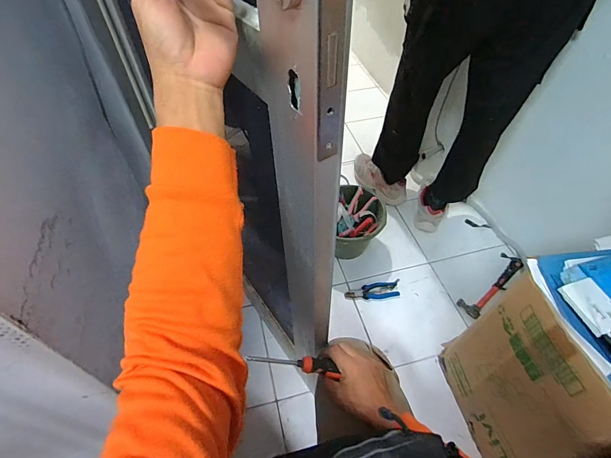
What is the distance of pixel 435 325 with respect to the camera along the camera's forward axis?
1050 millimetres

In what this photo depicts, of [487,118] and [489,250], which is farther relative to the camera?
[489,250]

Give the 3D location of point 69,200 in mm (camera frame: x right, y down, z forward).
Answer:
(-336, -41, 492)

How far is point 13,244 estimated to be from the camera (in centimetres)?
35.8

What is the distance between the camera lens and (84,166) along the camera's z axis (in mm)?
566

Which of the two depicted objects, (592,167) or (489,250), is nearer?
(592,167)

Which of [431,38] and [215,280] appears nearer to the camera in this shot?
[215,280]

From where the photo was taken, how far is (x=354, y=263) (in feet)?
3.926

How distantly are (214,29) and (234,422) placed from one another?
0.352 metres

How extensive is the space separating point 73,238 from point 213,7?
0.359m

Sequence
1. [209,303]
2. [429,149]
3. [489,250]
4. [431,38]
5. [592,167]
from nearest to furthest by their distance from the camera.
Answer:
[209,303] → [431,38] → [592,167] → [489,250] → [429,149]

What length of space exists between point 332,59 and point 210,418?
28.7cm

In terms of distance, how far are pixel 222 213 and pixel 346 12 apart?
18.8 cm

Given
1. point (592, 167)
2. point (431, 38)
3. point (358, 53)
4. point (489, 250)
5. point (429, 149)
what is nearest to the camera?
point (431, 38)

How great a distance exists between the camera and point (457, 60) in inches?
35.50

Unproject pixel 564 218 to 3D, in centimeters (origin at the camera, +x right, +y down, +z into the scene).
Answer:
(82.5, -3.4, 110.1)

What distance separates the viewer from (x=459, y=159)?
1.119 meters

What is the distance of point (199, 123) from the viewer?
307 mm

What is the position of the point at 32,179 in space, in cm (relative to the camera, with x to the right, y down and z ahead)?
(-33.0, -6.0, 41.8)

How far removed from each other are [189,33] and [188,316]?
9.58 inches

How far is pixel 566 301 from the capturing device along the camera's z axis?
55.8cm

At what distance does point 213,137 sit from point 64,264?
0.290 metres

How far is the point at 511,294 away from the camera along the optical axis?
660 mm
